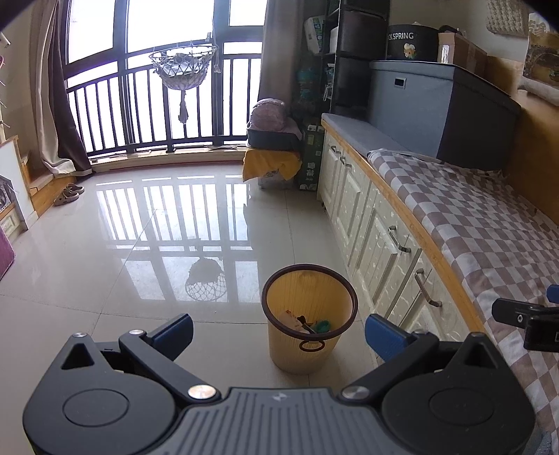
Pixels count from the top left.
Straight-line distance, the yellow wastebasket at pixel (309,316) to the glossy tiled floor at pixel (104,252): 1.055 metres.
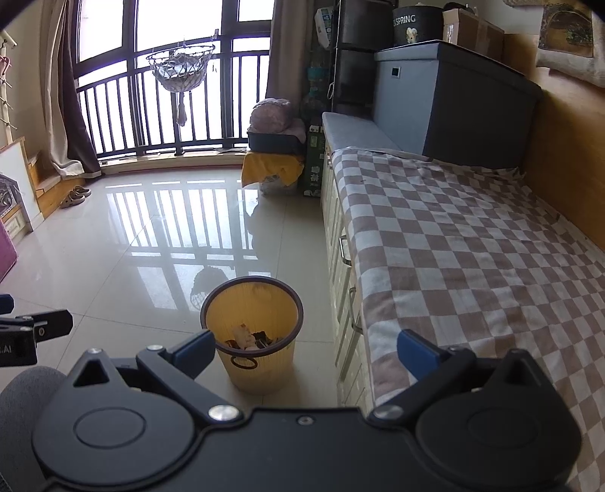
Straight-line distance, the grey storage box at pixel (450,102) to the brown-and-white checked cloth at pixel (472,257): 0.467 metres.
